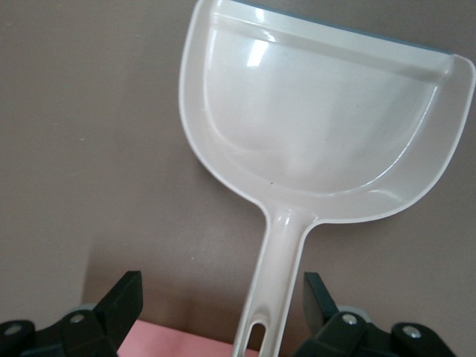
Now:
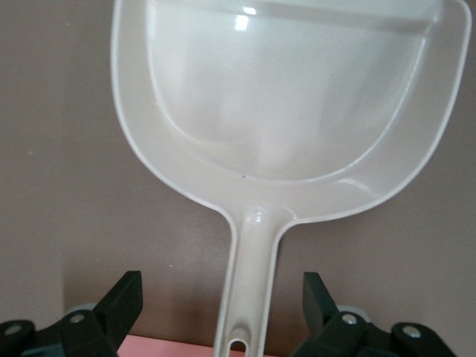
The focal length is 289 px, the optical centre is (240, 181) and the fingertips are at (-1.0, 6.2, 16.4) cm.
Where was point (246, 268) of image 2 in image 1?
[274, 258]
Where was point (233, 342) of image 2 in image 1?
[254, 324]
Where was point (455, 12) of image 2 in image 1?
[463, 68]
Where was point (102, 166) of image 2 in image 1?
[145, 158]
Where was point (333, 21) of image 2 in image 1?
[363, 63]
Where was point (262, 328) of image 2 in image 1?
[284, 312]
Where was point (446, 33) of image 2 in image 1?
[455, 83]
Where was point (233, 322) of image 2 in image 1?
[255, 307]
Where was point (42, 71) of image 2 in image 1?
[107, 71]
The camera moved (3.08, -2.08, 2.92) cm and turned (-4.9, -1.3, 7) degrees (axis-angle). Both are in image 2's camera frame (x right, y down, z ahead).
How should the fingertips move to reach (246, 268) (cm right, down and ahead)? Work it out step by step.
Match in image 1: (274, 258)
Lens distortion: small
Without the rotation = (274, 258) rotated by (4.9, 1.3, -7) degrees = (287, 227)
Parallax in x = 287 - 246 = 41 px
Pixels from centre = 287 - 240 = 47 px
Depth = (focal length * move right - pixels from centre * move ahead) / parallax = (289 * 3.08 - 47 * 2.92) / 41 = (890.12 - 137.24) / 41 = 752.88 / 41 = 18.4 cm
Right of the camera = (x - centre x) * depth / focal length = (246 - 240) * 18.4 / 289 = 0.4 cm
Down from the camera = (y - centre y) * depth / focal length = (268 - 181) * 18.4 / 289 = 5.5 cm
From the fingertips = (right, down, depth) - fingertips = (0.4, 5.5, 18.4) - (-1.0, 6.2, 16.4) = (1.4, -0.7, 2.0) cm
Between the fingers? no
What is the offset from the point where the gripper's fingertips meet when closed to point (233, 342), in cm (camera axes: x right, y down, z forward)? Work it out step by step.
Match in image 1: (254, 324)
Lens distortion: small
Without the rotation = (254, 324) rotated by (4.9, 1.3, -7) degrees = (275, 292)
Parallax in y = 292 - 342 = -50 px
Pixels from centre = 292 - 181 = 111 px
Depth = (focal length * move down - pixels from centre * move ahead) / parallax = (289 * (-2.08) - 111 * 2.92) / (-50) = (-601.12 - 324.12) / (-50) = -925.24 / (-50) = 18.5 cm
Right of the camera = (x - centre x) * depth / focal length = (233 - 240) * 18.5 / 289 = -0.4 cm
Down from the camera = (y - centre y) * depth / focal length = (342 - 181) * 18.5 / 289 = 10.3 cm
From the fingertips = (right, down, depth) - fingertips = (-0.4, 10.3, 18.5) - (-1.0, 6.2, 16.4) = (0.6, 4.1, 2.1) cm
Between the fingers? no
